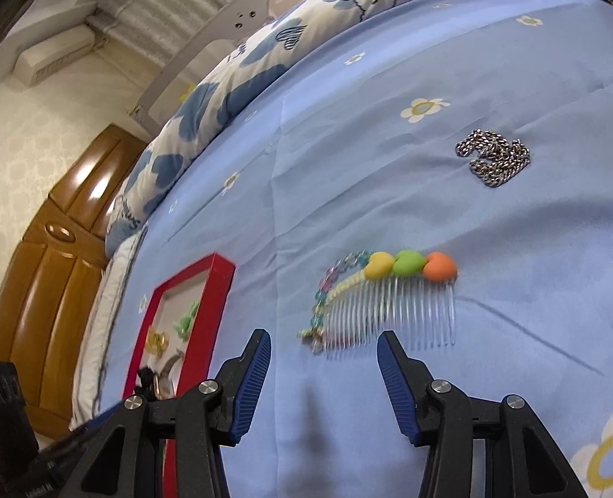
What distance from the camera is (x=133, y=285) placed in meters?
0.631

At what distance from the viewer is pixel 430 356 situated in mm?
111

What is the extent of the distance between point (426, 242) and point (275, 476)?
0.572 feet

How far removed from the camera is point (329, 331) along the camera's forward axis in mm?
161

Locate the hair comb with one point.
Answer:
(392, 303)

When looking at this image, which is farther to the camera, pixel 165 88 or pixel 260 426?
pixel 165 88

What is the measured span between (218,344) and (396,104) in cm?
30.4

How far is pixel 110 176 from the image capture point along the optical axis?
1191 mm

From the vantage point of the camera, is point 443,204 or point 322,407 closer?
point 322,407

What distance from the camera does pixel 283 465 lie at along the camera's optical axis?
4.79 inches

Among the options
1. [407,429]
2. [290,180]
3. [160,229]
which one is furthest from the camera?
[160,229]

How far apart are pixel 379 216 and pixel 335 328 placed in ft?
0.278

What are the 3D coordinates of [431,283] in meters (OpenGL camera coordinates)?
(0.067, -0.018, -0.130)

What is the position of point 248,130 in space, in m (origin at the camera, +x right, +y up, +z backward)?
(-0.134, 0.272, -0.558)

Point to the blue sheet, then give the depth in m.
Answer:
(532,238), 0.101 m

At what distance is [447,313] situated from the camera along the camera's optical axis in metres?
0.117

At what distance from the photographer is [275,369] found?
0.171 metres

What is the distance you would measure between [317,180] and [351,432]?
22.0cm

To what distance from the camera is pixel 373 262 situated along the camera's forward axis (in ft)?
0.483
